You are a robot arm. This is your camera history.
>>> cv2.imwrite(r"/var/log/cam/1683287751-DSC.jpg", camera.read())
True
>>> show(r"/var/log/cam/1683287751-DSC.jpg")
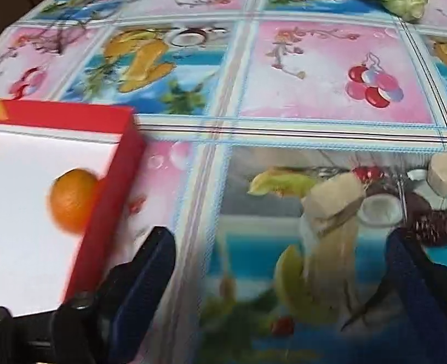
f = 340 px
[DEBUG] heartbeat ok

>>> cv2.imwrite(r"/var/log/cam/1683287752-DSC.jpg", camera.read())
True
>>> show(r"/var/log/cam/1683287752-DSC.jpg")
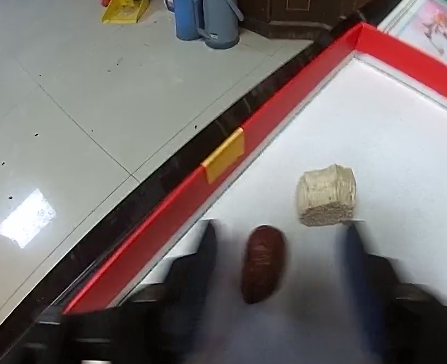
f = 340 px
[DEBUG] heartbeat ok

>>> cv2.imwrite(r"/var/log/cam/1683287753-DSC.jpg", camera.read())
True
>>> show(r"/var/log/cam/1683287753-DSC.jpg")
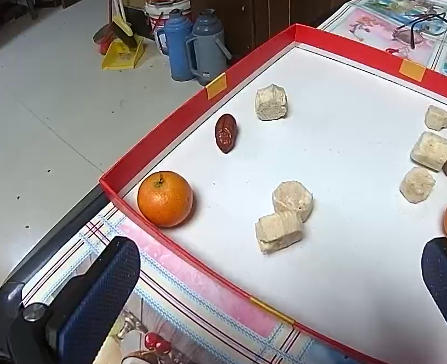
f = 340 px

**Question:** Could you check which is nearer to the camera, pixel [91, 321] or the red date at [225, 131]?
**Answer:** pixel [91, 321]

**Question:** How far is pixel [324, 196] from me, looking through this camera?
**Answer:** 8.5 inches

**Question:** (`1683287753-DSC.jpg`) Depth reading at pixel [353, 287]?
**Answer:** 7.0 inches

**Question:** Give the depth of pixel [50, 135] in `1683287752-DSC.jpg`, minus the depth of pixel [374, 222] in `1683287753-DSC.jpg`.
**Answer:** 41.3 inches

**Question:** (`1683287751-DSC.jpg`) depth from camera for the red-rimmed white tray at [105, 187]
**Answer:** 5.7 inches

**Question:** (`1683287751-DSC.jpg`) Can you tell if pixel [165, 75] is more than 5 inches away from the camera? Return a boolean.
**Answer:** true

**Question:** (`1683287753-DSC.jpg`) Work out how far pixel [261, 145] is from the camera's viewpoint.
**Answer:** 9.9 inches

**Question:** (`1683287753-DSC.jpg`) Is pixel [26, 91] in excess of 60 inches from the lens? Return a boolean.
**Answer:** true

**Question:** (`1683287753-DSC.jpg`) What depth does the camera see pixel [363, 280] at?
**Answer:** 7.0 inches

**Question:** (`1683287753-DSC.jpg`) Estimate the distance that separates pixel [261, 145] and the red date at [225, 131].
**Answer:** 1.2 inches

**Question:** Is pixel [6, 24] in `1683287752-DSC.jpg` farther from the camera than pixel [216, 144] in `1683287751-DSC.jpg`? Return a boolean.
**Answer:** true

